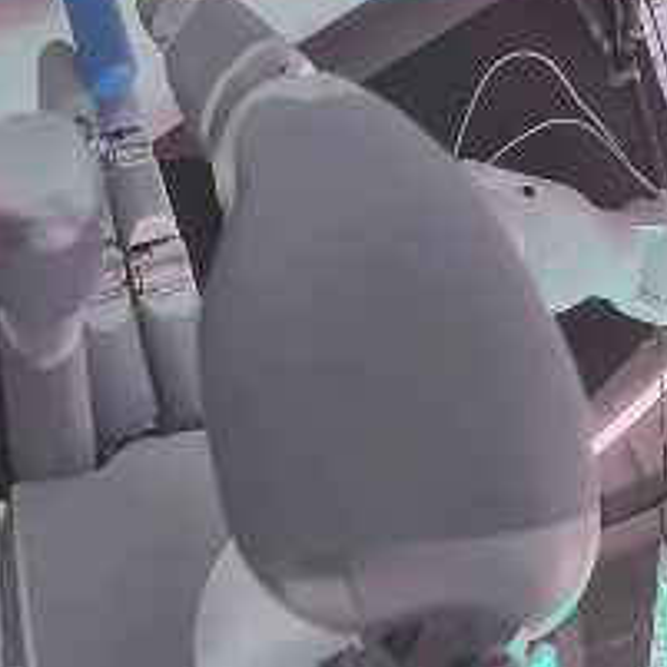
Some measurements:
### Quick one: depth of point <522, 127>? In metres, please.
Point <522, 127> is at a depth of 0.667m.

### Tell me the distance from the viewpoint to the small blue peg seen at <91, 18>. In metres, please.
From the viewpoint of this photo, the small blue peg seen at <91, 18> is 0.100m away.

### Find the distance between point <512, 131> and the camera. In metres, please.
Along the camera's viewing axis, point <512, 131> is 0.669m out.

